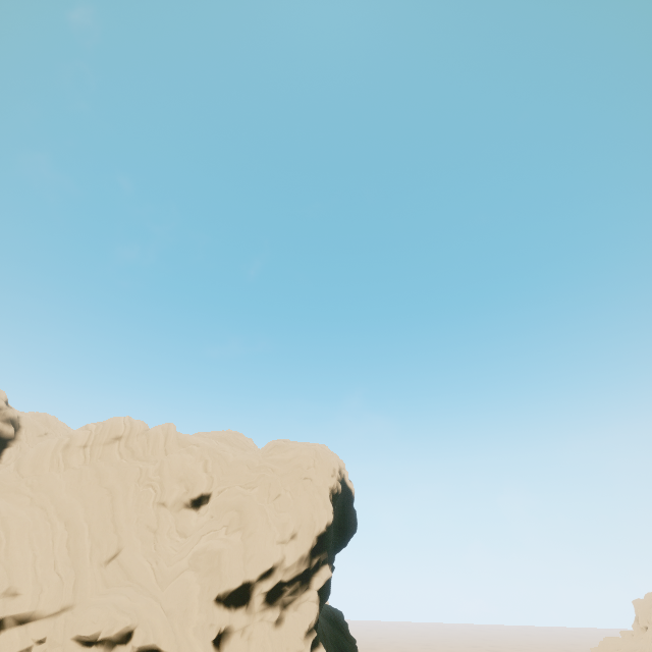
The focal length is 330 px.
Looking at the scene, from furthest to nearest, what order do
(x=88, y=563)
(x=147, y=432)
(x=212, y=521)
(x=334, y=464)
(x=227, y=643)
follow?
(x=147, y=432) > (x=334, y=464) > (x=212, y=521) > (x=88, y=563) > (x=227, y=643)

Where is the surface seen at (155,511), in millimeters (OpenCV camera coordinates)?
(-15924, 17350, 30422)

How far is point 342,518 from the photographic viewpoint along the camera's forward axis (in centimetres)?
3741

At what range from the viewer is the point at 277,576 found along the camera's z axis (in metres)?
26.3

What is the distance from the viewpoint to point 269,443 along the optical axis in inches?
1673

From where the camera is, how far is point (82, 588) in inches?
920

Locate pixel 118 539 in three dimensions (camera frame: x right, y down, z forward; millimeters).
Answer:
(-17458, 17973, 27453)

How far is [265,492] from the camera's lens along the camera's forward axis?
102 feet

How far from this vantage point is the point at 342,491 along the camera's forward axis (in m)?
40.2

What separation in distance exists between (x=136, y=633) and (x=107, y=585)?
17.6 ft

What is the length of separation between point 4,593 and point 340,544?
88.9 feet

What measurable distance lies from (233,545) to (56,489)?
17282 mm

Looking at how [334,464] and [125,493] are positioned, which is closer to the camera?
[125,493]

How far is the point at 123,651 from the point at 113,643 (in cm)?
91

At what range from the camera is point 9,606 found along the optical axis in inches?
816

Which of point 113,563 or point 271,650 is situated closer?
point 271,650

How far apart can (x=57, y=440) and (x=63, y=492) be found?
24.1 ft

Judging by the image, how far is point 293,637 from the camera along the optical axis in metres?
25.1

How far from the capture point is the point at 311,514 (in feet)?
98.0

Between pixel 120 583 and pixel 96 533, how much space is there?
4.72m

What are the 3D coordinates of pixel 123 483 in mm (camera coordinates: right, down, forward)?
(-19840, 15442, 31984)

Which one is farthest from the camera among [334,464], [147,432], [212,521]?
[147,432]

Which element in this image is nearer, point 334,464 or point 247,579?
point 247,579
